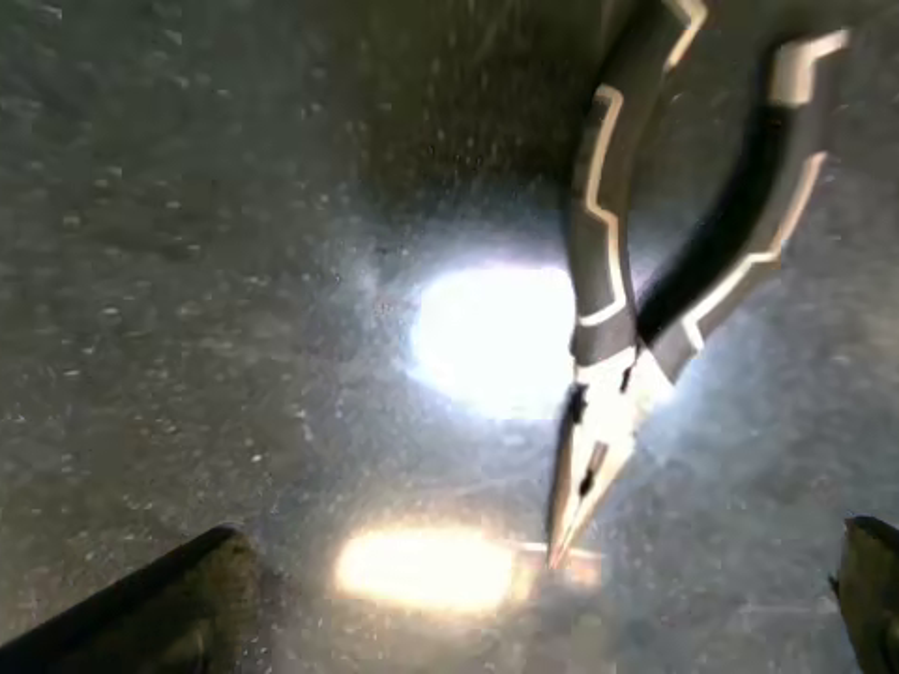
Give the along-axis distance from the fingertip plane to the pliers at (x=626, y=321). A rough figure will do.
9cm.
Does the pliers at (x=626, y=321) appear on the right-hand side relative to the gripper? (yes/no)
Yes.
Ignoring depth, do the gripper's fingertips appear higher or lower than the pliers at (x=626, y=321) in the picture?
Lower.
